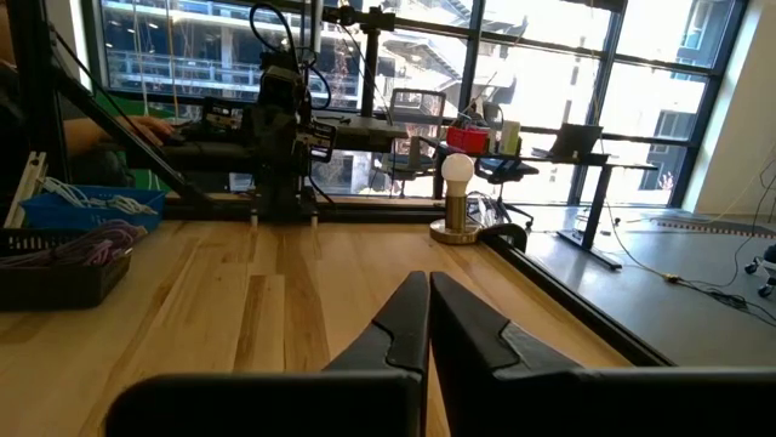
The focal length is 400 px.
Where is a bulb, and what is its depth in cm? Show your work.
Position in the image: (458, 165)
Opposite edges: (457, 153), (457, 196)
Apparent size = 196 − 153 = 43 px
Actual size ≈ 7.7 cm
Distance = focal length × actual size ÷ apparent size = 400 × 7.7 ÷ 43 = 71.6 cm
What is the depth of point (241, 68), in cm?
319.8
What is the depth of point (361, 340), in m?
0.07
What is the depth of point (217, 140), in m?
1.08
